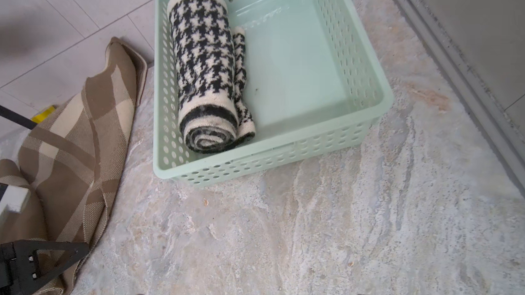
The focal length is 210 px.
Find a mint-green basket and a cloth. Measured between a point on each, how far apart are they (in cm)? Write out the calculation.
Mint-green basket: at (317, 93), depth: about 30.7 cm
Cloth: at (216, 125), depth: about 26.3 cm
Gap across the image: about 14.9 cm
Depth gap = 30.7 - 26.3 = 4.4 cm
Straight-line distance = sqrt(gap across the image^2 + depth gap^2) = sqrt(14.9^2 + 4.4^2) = 15.5 cm
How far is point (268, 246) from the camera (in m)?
0.270
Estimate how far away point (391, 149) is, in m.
0.261
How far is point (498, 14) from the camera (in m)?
0.244
